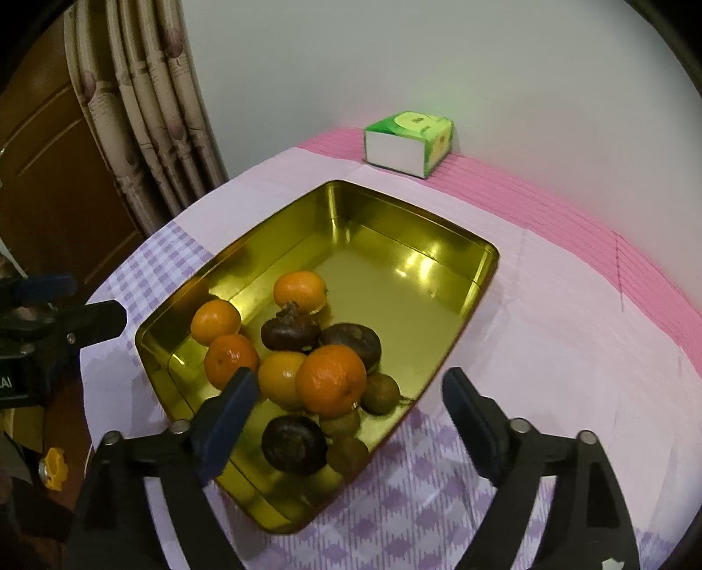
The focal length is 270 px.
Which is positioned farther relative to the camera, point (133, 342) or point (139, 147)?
point (139, 147)

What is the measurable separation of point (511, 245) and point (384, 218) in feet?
0.469

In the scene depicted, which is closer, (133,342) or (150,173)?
(133,342)

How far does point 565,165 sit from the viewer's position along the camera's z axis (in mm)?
272

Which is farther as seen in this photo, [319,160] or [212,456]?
[319,160]

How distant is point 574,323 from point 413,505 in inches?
8.28

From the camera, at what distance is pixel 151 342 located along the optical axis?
16.7 centimetres

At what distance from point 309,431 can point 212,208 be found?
0.322 meters

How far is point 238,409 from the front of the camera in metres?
0.083

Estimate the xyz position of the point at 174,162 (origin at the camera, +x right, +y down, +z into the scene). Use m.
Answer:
(-0.661, -0.510, 0.773)

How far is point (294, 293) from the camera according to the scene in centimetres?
19.0

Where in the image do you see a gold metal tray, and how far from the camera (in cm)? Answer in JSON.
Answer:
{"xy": [456, 246], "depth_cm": 20.9}

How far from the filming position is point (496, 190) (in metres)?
0.317

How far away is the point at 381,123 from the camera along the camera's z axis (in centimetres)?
32.7

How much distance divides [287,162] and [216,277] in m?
0.278

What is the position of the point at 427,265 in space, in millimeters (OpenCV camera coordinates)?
(70, -29, 237)

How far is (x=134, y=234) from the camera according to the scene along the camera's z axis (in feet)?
2.927

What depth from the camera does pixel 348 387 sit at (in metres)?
0.128
